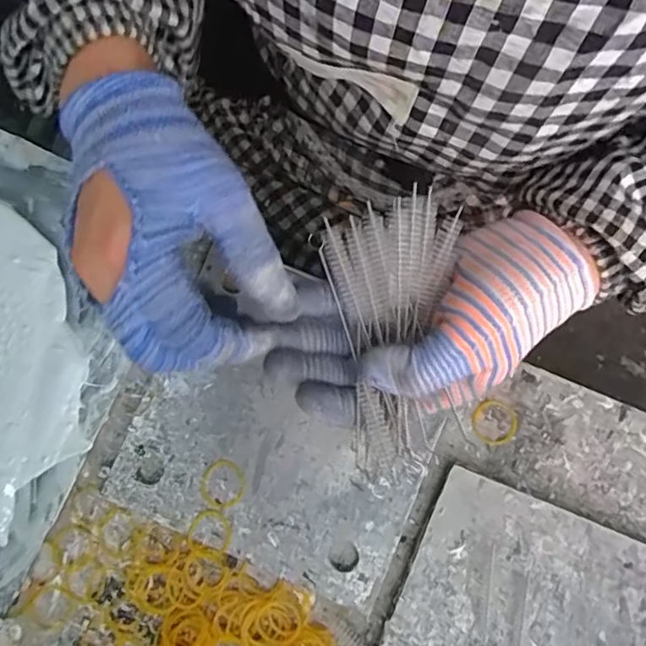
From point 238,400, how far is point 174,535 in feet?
0.319

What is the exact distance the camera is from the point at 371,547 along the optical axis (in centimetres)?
36.5

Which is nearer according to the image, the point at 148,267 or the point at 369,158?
the point at 148,267

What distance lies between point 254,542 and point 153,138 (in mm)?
256

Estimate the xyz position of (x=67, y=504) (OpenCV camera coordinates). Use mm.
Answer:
(-172, 122, 378)

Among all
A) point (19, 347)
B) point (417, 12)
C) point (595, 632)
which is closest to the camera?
point (417, 12)

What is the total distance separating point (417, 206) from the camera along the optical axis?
28.5 cm

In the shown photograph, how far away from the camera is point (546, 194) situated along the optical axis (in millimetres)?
285

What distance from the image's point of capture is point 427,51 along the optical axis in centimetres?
21.5

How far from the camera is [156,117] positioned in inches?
9.69

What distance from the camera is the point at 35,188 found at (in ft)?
1.325

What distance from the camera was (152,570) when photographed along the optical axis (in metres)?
0.369

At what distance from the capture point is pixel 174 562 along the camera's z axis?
1.211ft

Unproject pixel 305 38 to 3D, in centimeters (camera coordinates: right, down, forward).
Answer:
(-0.7, -12.3, 24.3)

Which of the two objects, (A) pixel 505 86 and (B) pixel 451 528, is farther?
(B) pixel 451 528

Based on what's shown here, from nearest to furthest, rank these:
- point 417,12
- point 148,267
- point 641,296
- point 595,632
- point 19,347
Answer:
point 417,12 < point 148,267 < point 641,296 < point 595,632 < point 19,347

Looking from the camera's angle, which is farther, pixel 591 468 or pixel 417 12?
pixel 591 468

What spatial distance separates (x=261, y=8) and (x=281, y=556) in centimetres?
31.2

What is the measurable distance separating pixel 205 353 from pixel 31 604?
255mm

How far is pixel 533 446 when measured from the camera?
1.236 feet

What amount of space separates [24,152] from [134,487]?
0.253 meters

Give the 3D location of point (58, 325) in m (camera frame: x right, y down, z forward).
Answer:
(-0.182, 0.001, 0.388)

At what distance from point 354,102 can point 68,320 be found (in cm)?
24.1
